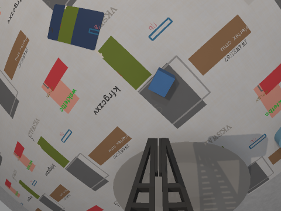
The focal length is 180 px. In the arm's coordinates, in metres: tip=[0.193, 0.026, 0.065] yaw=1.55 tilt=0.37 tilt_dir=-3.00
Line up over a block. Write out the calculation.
Block: pixel (161, 82)
Where the gripper would land: (164, 82)
Error right in the image ≈ -0.003 m
Error up in the image ≈ 0.001 m
Image right, in the arm's axes = (cos(yaw), sin(yaw)) = (cos(1.55), sin(1.55)) = (0.021, 1.000)
Image up, in the arm's axes = (-sin(yaw), cos(yaw)) = (-1.000, 0.021)
Move = error right × image right + error up × image up = -0.003 × (0.021, 1.000) + 0.001 × (-1.000, 0.021) = (-0.001, -0.003) m
New position = tip + move = (0.193, 0.026) + (-0.001, -0.003) = (0.192, 0.023) m
Length of the move = √((-0.001)² + (-0.003)²) = 0.003 m
Lined up to begin with (within 0.02 m)? 0.003 < 0.02, so yes
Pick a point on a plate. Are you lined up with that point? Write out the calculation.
Plate: pixel (201, 175)
Where the gripper would land: (164, 82)
Error right in the image ≈ 0.069 m
Error up in the image ≈ -0.172 m
Image right, in the arm's axes = (cos(yaw), sin(yaw)) = (cos(1.55), sin(1.55)) = (0.021, 1.000)
Image up, in the arm's axes = (-sin(yaw), cos(yaw)) = (-1.000, 0.021)
Move = error right × image right + error up × image up = 0.069 × (0.021, 1.000) + (-0.172) × (-1.000, 0.021) = (0.173, 0.065) m
New position = tip + move = (0.193, 0.026) + (0.173, 0.065) = (0.366, 0.091) m
Length of the move = √(0.173² + 0.065²) = 0.185 m
Lined up (within 0.02 m)? 0.185 ≥ 0.02, so no
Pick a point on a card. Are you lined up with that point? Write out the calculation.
Card: pixel (75, 25)
Where the gripper would land: (164, 82)
Error right in the image ≈ -0.124 m
Error up in the image ≈ 0.078 m
Image right, in the arm's axes = (cos(yaw), sin(yaw)) = (cos(1.55), sin(1.55)) = (0.021, 1.000)
Image up, in the arm's axes = (-sin(yaw), cos(yaw)) = (-1.000, 0.021)
Move = error right × image right + error up × image up = -0.124 × (0.021, 1.000) + 0.078 × (-1.000, 0.021) = (-0.081, -0.122) m
New position = tip + move = (0.193, 0.026) + (-0.081, -0.122) = (0.112, -0.096) m
Length of the move = √((-0.081)² + (-0.122)²) = 0.146 m
Lined up (within 0.02 m)? 0.146 ≥ 0.02, so no
